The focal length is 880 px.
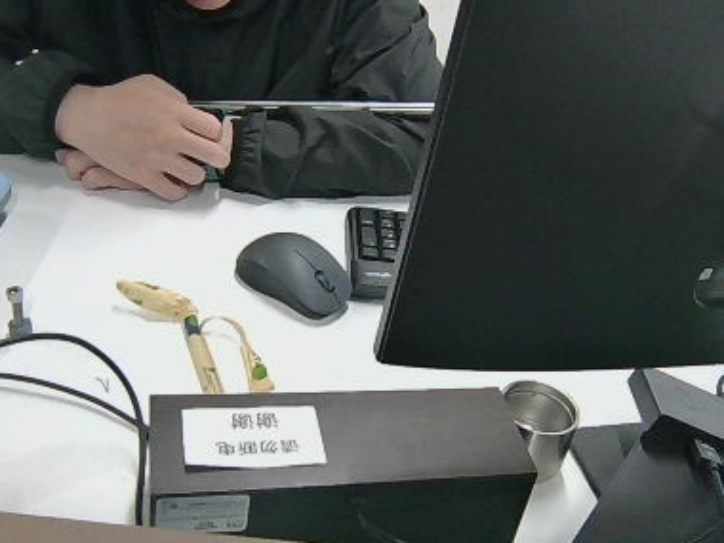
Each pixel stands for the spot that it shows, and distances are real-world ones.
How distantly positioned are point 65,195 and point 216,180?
0.141m

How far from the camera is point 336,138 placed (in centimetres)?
88.0

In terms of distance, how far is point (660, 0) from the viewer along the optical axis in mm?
371

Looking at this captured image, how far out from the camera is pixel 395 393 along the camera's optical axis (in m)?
0.569

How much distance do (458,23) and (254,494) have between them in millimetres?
273

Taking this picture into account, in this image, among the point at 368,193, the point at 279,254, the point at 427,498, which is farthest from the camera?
the point at 368,193

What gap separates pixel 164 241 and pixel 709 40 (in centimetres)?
53.2

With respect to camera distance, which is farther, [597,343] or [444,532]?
[444,532]

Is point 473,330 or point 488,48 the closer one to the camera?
point 488,48

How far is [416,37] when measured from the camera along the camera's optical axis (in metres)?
0.953

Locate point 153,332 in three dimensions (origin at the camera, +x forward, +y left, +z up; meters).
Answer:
(0.692, 0.161, -0.048)

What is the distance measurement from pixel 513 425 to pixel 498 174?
0.682 feet

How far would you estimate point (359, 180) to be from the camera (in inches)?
35.38

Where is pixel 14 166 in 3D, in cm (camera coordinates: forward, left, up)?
(86.5, 32.8, 9.8)

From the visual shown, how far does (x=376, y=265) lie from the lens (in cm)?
78.6

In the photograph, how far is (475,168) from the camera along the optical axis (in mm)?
410

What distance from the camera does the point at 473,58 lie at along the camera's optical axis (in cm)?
37.5

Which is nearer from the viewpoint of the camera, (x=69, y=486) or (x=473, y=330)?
(x=473, y=330)

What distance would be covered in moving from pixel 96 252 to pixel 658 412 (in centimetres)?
47.8

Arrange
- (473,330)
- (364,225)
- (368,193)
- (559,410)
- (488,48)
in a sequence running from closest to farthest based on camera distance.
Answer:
(488,48), (473,330), (559,410), (364,225), (368,193)

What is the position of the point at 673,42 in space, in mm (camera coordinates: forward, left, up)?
(385, -137, 101)

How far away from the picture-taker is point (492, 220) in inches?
16.95

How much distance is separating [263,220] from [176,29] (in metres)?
0.279
